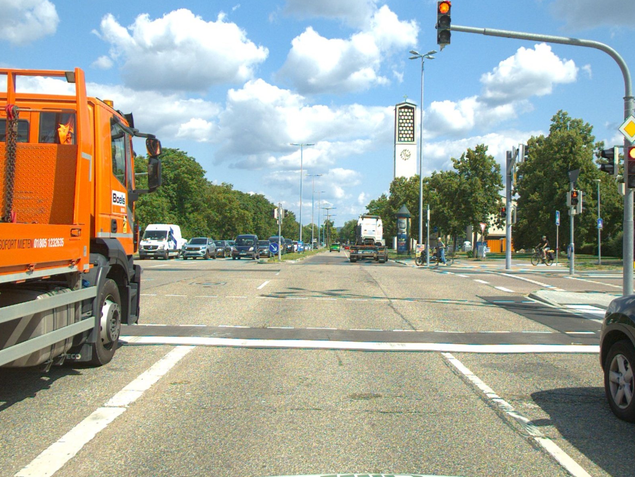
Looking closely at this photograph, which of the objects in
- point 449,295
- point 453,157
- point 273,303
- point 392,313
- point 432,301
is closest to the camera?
point 392,313

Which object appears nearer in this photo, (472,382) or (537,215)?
(472,382)

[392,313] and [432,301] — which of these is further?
[432,301]

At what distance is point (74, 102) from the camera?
719cm

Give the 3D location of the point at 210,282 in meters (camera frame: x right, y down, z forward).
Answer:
(-3.15, 1.23, 19.12)

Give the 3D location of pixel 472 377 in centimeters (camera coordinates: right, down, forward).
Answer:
(167, 142, 693)

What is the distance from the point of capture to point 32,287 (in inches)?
231

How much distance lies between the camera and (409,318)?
38.5 ft

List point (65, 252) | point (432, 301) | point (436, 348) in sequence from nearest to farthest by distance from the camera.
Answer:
point (65, 252) → point (436, 348) → point (432, 301)

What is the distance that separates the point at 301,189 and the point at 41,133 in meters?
55.4

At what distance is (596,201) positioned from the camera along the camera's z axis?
58301 millimetres

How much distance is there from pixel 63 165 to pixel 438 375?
14.5 feet

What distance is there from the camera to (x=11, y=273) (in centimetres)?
483

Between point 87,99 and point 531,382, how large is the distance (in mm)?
5344

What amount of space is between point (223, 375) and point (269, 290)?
9804 millimetres

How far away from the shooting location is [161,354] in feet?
26.0

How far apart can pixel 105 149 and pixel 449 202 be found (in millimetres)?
54012

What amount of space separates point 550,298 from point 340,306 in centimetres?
515

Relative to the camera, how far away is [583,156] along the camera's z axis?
58.2 meters

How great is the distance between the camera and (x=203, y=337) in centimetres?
923

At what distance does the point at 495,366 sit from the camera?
7661 mm

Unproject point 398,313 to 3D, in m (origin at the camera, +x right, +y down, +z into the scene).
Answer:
(1.57, 1.39, 12.46)
